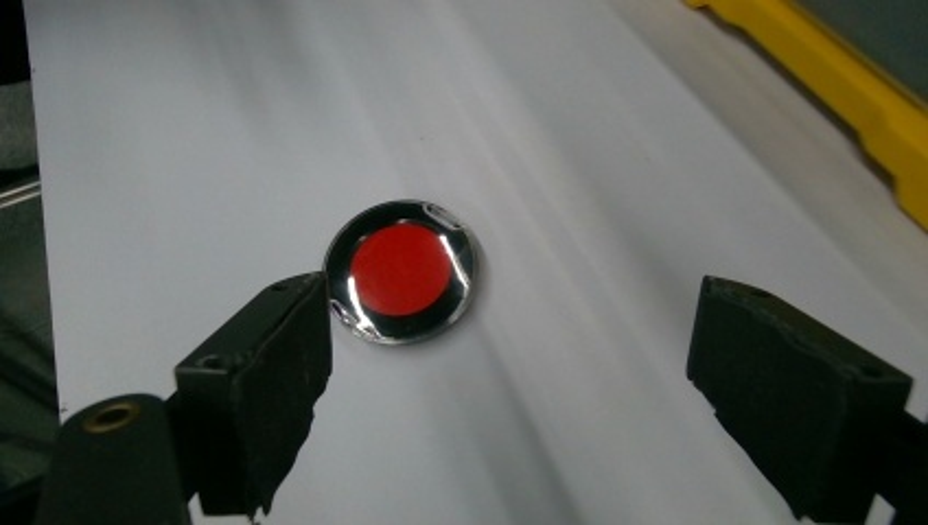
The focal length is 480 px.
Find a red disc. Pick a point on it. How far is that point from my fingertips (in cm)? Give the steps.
Where the fingertips would meet: pixel (500, 290), depth ≈ 11.2 cm
Red disc: pixel (401, 270), depth ≈ 19.0 cm
Forward = object depth − fingertip depth = 19.0 − 11.2 = 7.8 cm
Right of the fingertips ≈ -3.3 cm
Down from the fingertips ≈ -0.3 cm
Straight-line distance = √(forward² + right² + down²) = √(7.8² + (-3.3)² + (-0.3)²) = 8.5 cm
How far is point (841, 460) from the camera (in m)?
0.066
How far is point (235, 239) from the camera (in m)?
0.213
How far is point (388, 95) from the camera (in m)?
0.247
